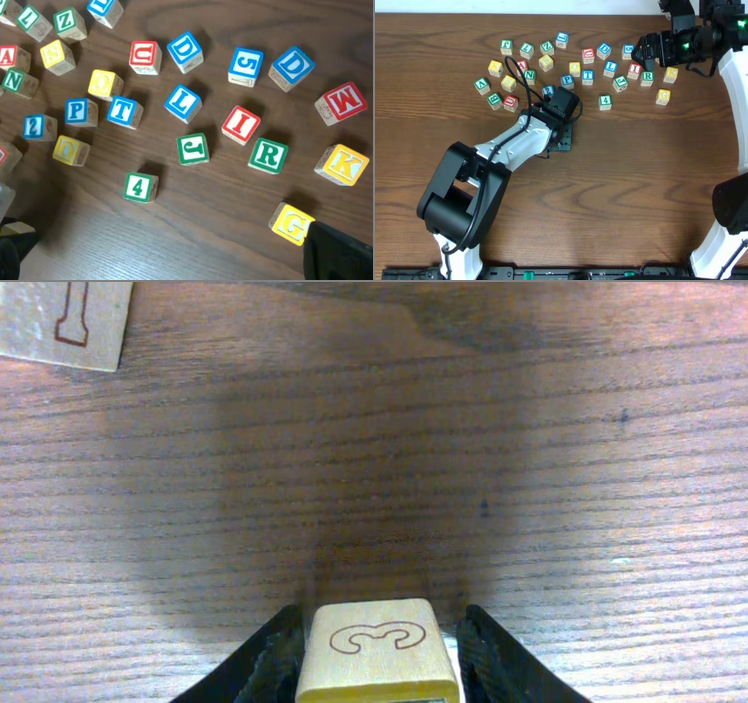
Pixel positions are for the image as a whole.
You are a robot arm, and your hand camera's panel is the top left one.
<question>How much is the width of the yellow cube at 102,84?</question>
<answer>4.1 centimeters</answer>
